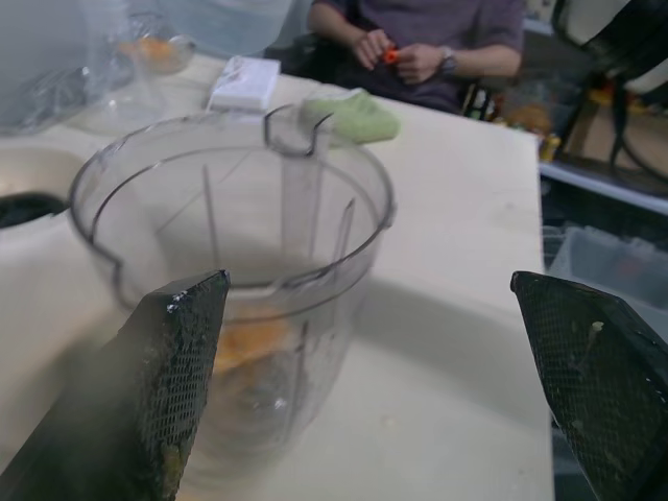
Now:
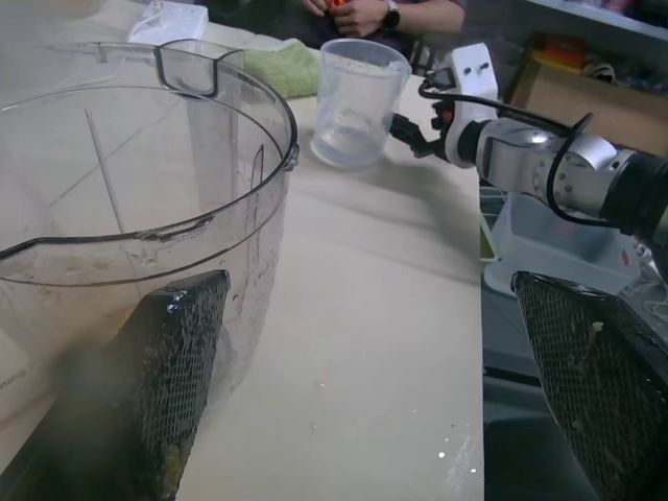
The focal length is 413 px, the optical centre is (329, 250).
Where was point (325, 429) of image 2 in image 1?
[393, 464]
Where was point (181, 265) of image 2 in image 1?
[301, 307]
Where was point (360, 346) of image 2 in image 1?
[426, 384]
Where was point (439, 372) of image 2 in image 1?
[505, 415]
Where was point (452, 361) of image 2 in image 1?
[517, 405]
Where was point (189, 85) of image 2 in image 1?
[289, 146]
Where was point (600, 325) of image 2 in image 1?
on the gripper
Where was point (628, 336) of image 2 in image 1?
on the gripper
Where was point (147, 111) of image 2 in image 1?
[252, 167]
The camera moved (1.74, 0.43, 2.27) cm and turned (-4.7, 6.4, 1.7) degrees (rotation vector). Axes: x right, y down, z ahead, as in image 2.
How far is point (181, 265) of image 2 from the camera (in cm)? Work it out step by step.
Match in image 1: (301, 307)
Lens distortion: small
Without the rotation = (301, 307) rotated by (4.7, -6.4, -1.7) degrees = (256, 275)
Disparity in x = 256 - 181 = 75 px
Pixels from centre = 256 - 329 = -73 px
Depth = (focal length * move right - pixels from centre * move ahead) / disparity = (413 * 1.74 - (-73) * 2.27) / 75 = (718.62 - (-165.71)) / 75 = 884.33 / 75 = 11.8 cm
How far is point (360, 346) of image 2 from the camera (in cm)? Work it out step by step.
Match in image 1: (426, 384)
Lens distortion: small
Without the rotation = (426, 384) rotated by (4.7, -6.4, -1.7) degrees = (380, 343)
Disparity in x = 380 - 360 = 20 px
Pixels from centre = 380 - 329 = 51 px
Depth = (focal length * move right - pixels from centre * move ahead) / disparity = (413 * 1.74 - 51 * 2.27) / 20 = (718.62 - 115.77) / 20 = 602.85 / 20 = 30.1 cm
